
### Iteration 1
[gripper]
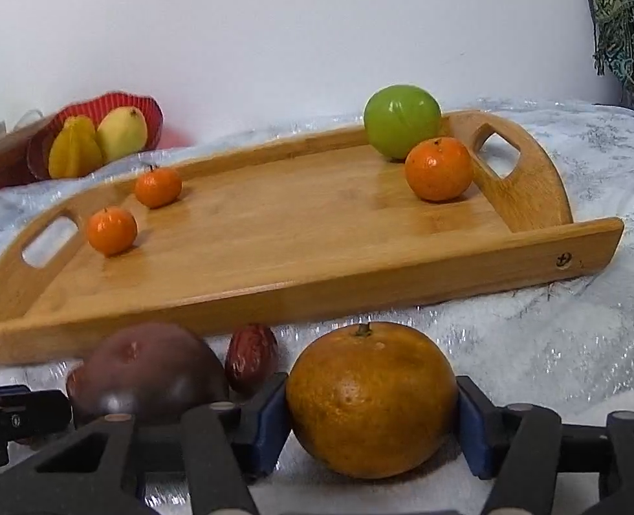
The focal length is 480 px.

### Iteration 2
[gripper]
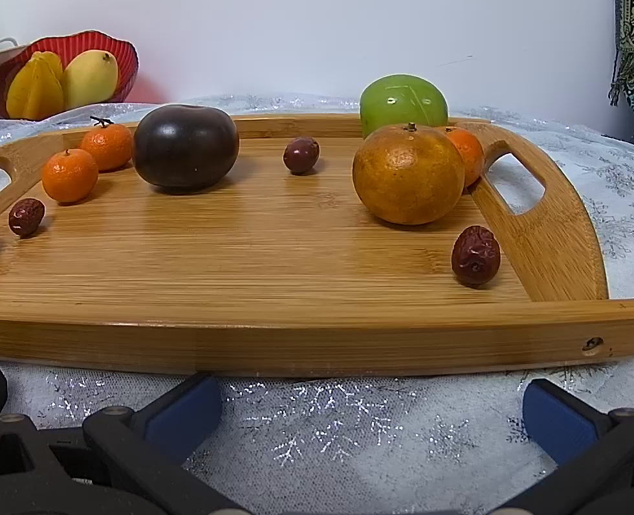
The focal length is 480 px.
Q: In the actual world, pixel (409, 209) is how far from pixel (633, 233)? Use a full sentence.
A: The straight-line distance between pixel (409, 209) and pixel (633, 233) is 5.9 inches.
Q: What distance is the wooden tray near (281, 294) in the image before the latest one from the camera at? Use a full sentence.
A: The range from the camera to the wooden tray near (281, 294) in the image before the latest one is 8.1 inches.
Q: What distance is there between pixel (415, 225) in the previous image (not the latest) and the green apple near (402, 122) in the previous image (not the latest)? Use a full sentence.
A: The real-world distance between pixel (415, 225) in the previous image (not the latest) and the green apple near (402, 122) in the previous image (not the latest) is approximately 4.3 inches.
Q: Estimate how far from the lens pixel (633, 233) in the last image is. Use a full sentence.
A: The distance between the lens and pixel (633, 233) in the last image is 9.6 inches.
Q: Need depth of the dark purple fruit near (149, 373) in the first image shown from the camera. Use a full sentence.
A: The dark purple fruit near (149, 373) in the first image shown lies at roughly 6.3 inches from the camera.
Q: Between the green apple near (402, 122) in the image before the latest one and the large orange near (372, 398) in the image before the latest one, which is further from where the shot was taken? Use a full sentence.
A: As for the large orange near (372, 398) in the image before the latest one and the green apple near (402, 122) in the image before the latest one, the farther away is the green apple.
